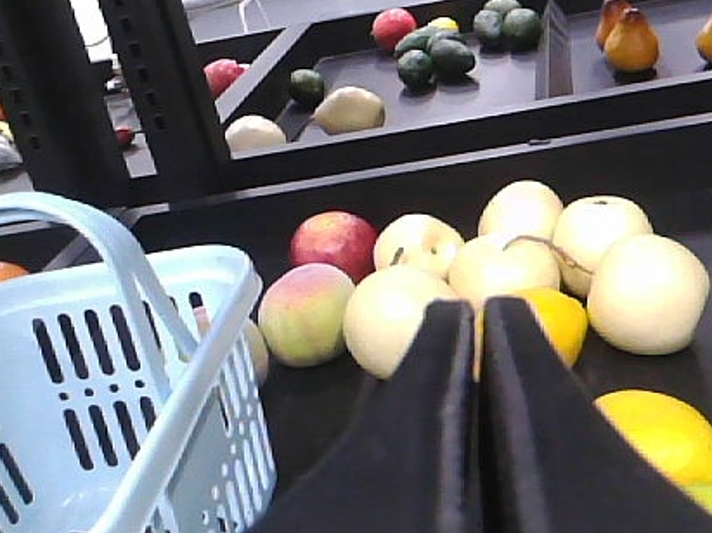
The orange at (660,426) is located 0.35 metres from the end effector's fingertips.
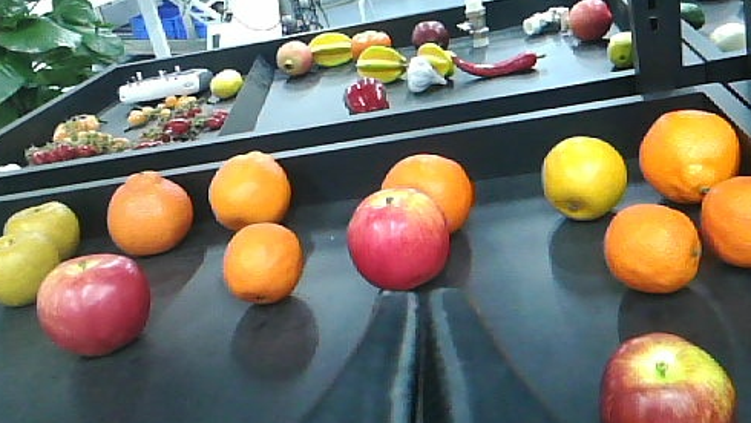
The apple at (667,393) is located 0.33 metres from the end effector's fingertips.
